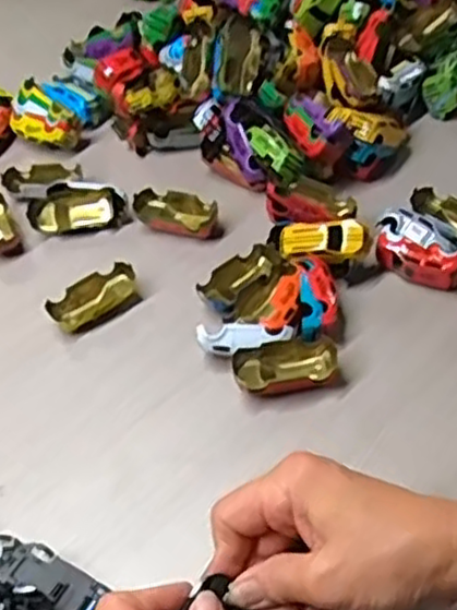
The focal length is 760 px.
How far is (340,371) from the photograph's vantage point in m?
0.48

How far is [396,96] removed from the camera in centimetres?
63.0

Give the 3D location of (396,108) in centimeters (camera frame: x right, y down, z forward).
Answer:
(13.9, -16.1, 63.1)

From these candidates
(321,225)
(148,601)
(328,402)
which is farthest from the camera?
(321,225)

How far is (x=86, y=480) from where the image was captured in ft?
1.50

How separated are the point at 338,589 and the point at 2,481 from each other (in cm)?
23.9

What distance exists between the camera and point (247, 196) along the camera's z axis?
1.960ft

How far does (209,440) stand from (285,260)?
14.1 cm

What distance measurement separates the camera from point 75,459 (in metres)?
0.47

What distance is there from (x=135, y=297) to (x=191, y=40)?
0.25 meters

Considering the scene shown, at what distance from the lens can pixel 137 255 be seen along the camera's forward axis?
571mm

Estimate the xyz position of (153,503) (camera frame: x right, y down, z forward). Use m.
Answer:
(-0.044, 0.117, 0.443)

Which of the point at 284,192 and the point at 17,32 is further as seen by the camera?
the point at 17,32

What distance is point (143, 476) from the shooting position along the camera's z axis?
45.7cm

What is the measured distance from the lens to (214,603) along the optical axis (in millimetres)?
335

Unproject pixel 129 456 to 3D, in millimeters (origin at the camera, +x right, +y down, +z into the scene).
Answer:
(-61, 94, 468)

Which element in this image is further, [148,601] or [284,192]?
[284,192]

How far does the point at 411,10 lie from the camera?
0.70m

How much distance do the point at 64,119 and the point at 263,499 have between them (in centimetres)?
43.3

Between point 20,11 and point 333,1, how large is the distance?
40.5cm

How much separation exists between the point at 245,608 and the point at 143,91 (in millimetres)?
433

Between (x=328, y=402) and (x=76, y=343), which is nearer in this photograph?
(x=328, y=402)

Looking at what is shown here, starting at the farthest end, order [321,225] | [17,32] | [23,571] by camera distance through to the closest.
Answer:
[17,32] → [321,225] → [23,571]
